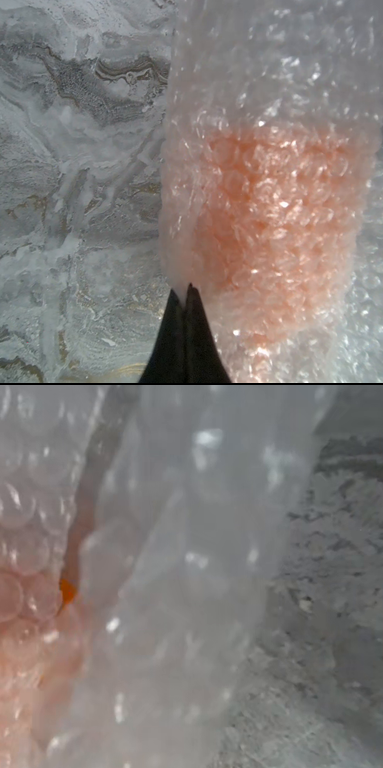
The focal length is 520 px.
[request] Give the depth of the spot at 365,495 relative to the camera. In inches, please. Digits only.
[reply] 6.1
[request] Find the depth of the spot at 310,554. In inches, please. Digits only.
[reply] 6.2
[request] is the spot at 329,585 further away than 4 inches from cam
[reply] Yep
